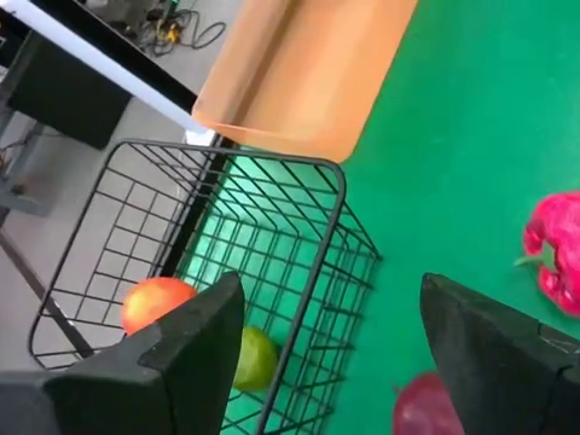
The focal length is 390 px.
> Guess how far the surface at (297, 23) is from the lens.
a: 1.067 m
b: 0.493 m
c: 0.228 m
b
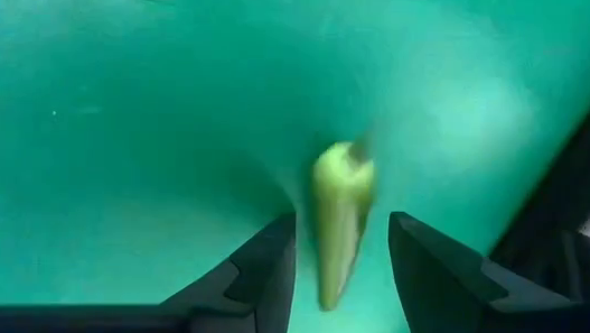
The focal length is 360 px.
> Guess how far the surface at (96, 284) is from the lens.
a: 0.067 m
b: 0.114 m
b
